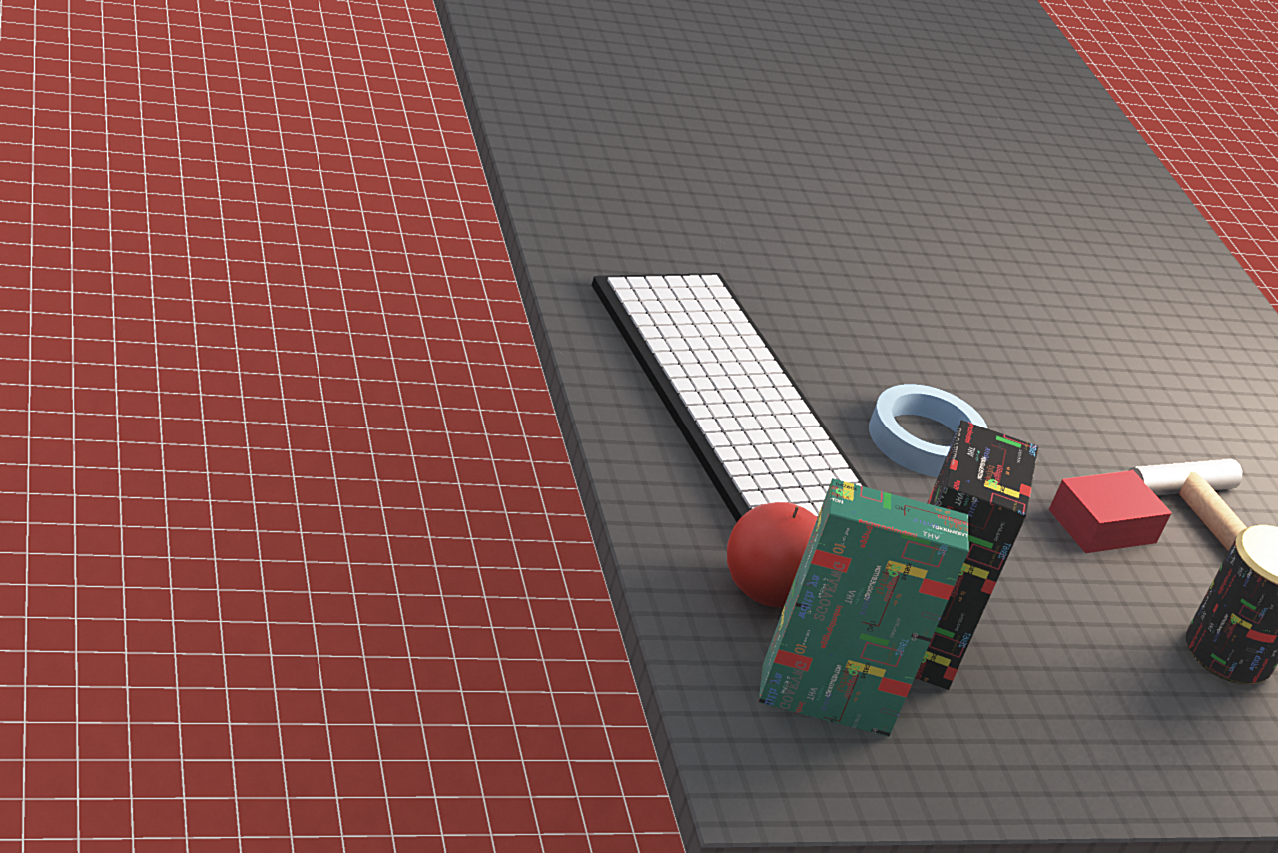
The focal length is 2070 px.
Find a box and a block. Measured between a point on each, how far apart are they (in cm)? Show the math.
Box: pixel (863, 607), depth ≈ 144.1 cm
Block: pixel (1109, 511), depth ≈ 174.3 cm
Difference across the image ≈ 24.6 cm
Depth difference = 174.3 − 144.1 = 30.2 cm
Total distance = √(difference across the image² + depth difference²) = √(24.6² + 30.2²) = 39.0 cm
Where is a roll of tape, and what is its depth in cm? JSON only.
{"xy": [923, 406], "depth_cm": 184.8}
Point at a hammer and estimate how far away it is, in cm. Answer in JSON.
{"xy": [1200, 491], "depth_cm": 182.0}
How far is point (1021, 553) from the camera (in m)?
1.725
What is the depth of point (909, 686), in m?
1.477
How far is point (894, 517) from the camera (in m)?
1.412
